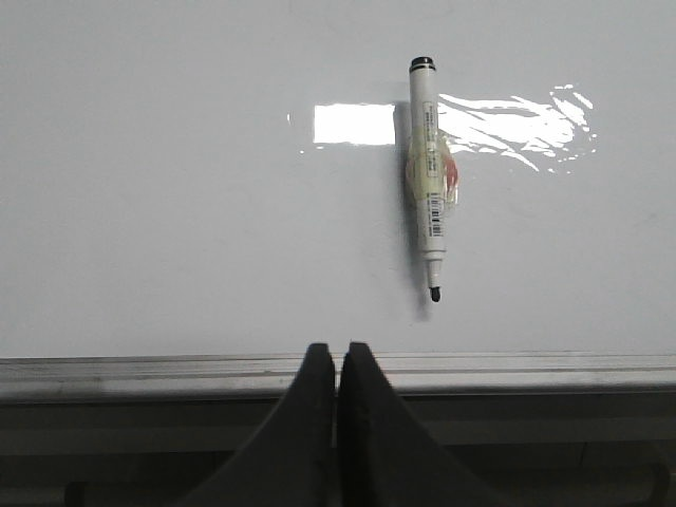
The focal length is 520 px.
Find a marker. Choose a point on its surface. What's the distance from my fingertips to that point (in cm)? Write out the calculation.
Where the fingertips would meet: at (336, 380), depth ≈ 11.6 cm
Marker: at (426, 171), depth ≈ 28.2 cm
Forward = object depth − fingertip depth = 28.2 − 11.6 = 16.6 cm
Right of the fingertips ≈ 4.8 cm
Down from the fingertips ≈ -6.6 cm
Total distance = √(forward² + right² + down²) = √(16.6² + 4.8² + (-6.6)²) = 18.5 cm
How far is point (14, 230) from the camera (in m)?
0.27
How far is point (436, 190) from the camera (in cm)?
28.0
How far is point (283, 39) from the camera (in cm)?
32.1
